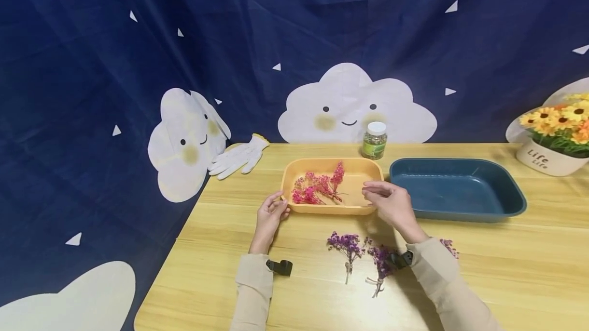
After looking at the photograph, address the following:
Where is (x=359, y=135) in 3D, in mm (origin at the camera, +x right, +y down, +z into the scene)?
(202, -103, 703)

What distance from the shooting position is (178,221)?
596 mm

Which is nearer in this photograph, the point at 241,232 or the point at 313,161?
the point at 241,232

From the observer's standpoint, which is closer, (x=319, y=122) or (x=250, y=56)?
(x=250, y=56)

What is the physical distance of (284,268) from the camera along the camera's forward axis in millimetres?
472

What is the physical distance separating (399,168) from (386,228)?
191 mm

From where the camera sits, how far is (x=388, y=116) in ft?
2.145

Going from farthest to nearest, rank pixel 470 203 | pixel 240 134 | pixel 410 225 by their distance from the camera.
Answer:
pixel 240 134, pixel 470 203, pixel 410 225

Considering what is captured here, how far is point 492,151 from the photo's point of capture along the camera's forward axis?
0.610m

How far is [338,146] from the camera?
0.726m

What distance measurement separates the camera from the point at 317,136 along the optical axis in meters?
0.741

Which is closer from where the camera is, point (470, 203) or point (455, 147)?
point (470, 203)

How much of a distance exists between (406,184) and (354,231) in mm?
208

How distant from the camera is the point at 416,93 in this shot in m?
0.591

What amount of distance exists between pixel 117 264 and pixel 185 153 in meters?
0.322

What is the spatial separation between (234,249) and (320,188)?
0.268 meters

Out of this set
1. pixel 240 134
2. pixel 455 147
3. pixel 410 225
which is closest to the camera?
pixel 410 225

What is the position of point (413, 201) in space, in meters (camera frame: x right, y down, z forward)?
(0.297, 0.100, 0.568)

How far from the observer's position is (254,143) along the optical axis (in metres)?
0.780

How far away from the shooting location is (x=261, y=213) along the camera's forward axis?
50.5cm

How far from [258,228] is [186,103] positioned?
1.396 ft

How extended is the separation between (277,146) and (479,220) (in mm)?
566

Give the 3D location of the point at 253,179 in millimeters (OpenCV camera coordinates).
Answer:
(-122, 45, 676)
